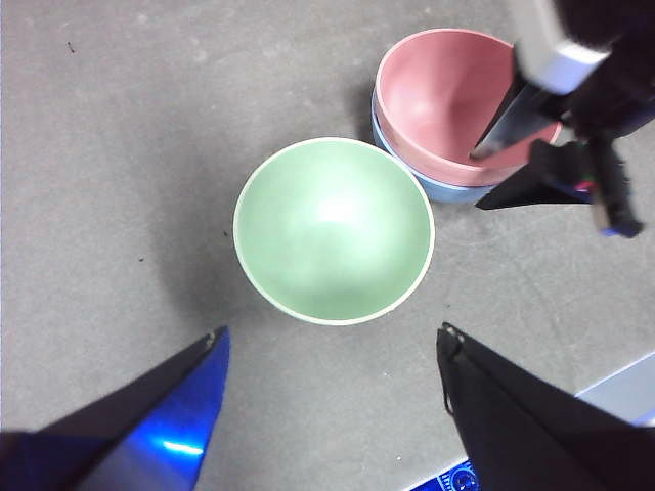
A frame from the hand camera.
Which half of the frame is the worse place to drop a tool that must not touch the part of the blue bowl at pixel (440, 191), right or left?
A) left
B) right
B)
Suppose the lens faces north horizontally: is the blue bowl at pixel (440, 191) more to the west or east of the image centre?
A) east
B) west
A)
